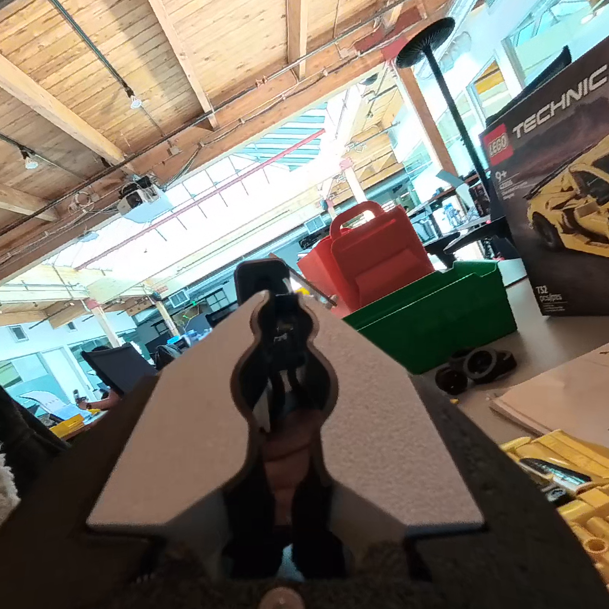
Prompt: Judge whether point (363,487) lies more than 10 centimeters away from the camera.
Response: No

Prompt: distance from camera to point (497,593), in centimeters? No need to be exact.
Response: 5

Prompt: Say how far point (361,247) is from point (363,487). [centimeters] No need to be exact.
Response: 110

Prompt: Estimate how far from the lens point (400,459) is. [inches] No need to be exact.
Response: 3

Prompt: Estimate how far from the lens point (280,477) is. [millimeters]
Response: 222

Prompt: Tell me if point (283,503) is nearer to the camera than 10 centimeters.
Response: No

